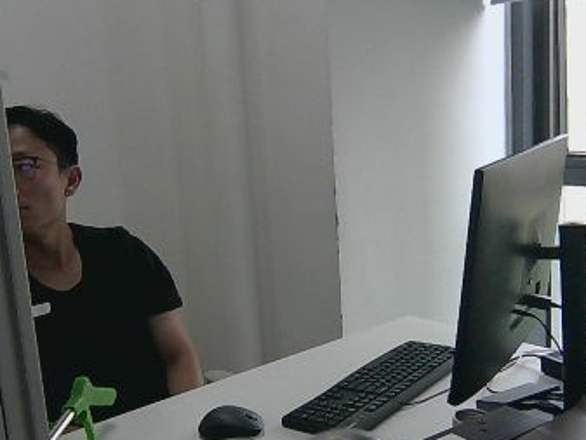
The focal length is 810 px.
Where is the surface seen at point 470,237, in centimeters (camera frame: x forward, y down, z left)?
(100.3, 2.2, -22.0)

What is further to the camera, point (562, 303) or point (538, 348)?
point (538, 348)

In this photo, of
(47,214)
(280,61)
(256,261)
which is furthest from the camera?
(256,261)

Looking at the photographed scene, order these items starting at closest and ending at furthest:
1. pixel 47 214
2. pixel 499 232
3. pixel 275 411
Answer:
pixel 499 232 → pixel 275 411 → pixel 47 214

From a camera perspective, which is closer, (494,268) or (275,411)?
(494,268)

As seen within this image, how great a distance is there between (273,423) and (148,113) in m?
1.666

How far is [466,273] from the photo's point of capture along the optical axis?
100.9 centimetres

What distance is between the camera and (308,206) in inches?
100.40

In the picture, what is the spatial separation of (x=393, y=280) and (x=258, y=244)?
18.57 inches

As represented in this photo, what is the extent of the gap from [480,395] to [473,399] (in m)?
0.019

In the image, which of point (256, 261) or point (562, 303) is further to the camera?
point (256, 261)

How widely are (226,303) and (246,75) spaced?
769 millimetres

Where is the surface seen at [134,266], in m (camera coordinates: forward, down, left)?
(1.747, 0.102, 0.342)

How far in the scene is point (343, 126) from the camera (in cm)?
245.9

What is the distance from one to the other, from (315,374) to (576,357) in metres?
0.530

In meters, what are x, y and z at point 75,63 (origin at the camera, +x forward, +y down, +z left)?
(2.615, -0.502, 0.698)

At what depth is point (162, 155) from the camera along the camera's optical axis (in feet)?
9.339

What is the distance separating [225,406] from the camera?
4.757 ft

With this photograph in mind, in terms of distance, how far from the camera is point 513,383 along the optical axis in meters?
1.448

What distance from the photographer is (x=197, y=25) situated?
266.7 centimetres

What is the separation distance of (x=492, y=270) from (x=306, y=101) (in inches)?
58.61

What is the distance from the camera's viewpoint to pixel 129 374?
67.04 inches

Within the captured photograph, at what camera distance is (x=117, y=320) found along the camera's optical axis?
66.94 inches
